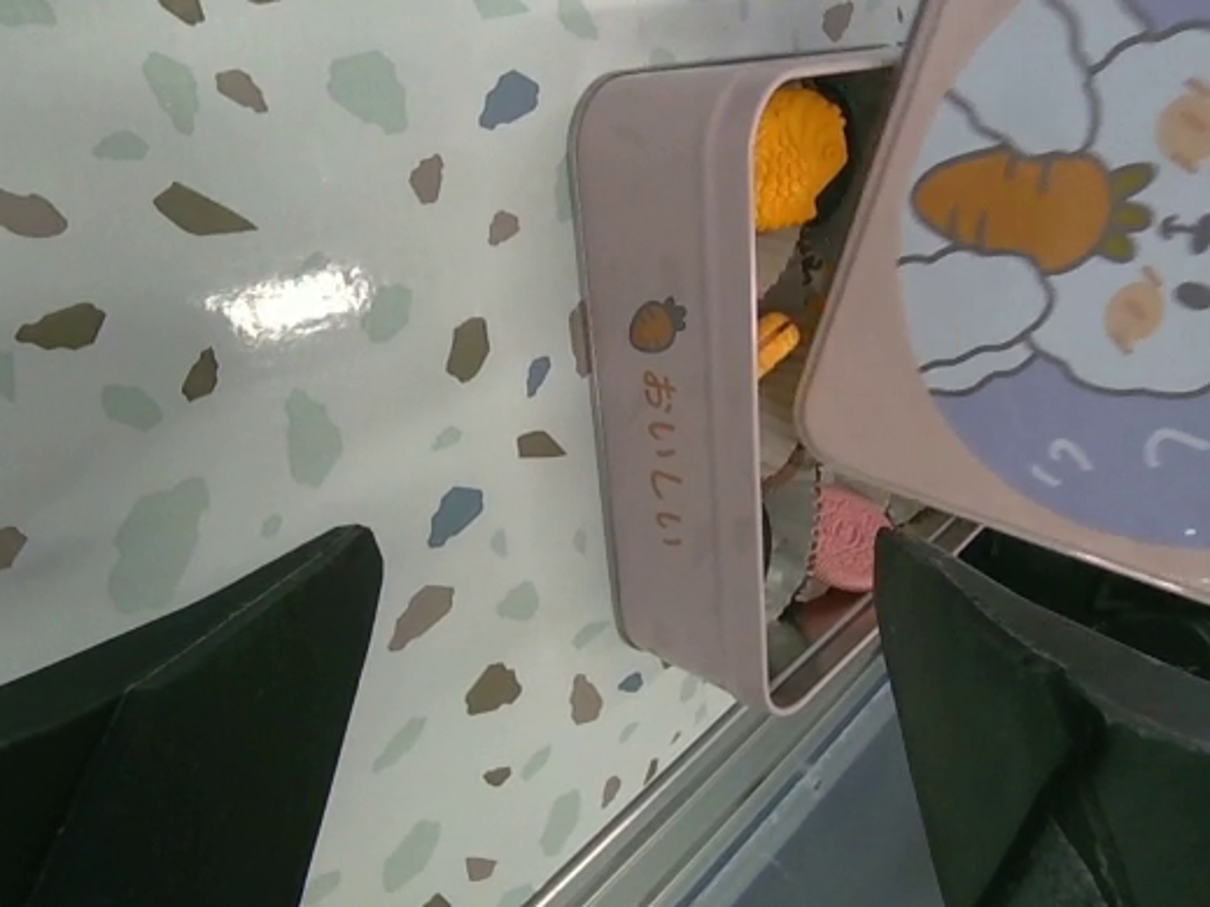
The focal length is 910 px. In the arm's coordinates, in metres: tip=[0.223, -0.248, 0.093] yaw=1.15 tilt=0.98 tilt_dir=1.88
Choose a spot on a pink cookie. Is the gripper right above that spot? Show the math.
Pink cookie: at (852, 521)
Spot straight below the gripper: (351, 439)
Error right in the image ≈ 0.174 m
Error up in the image ≈ -0.065 m
Image right, in the arm's axes = (cos(yaw), sin(yaw)) = (cos(1.15), sin(1.15)) = (0.408, 0.913)
Image up, in the arm's axes = (-sin(yaw), cos(yaw)) = (-0.913, 0.408)
Move = error right × image right + error up × image up = 0.174 × (0.408, 0.913) + (-0.065) × (-0.913, 0.408) = (0.130, 0.132) m
Goal = tip + move = (0.223, -0.248) + (0.130, 0.132) = (0.353, -0.116) m
Distance to move = √(0.130² + 0.132²) = 0.185 m
Lined up (within 0.02 m)? 0.185 ≥ 0.02, so no
